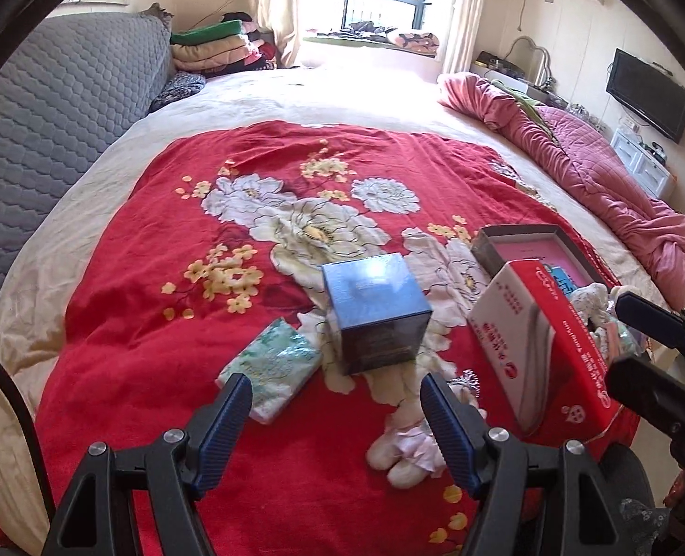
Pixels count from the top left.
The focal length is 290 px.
What is the Euclidean distance between the red floral bedspread at pixel 153,264 and the teal tissue packet at pixel 271,362? Roughly is fine.
20 cm
I want to know how far the spot at 227,119 is from the camera. Roughly is fine.
65 cm
How far do you reckon the spot at 481,325 is from the dark cube box at pixel 376,311? Roughly is fine.
13 cm
Can you tell if the red floral bedspread at pixel 153,264 is more than 19 cm away from the camera?
yes
Which one's further back, the spot at 527,89 or the teal tissue packet at pixel 271,362?
the spot at 527,89
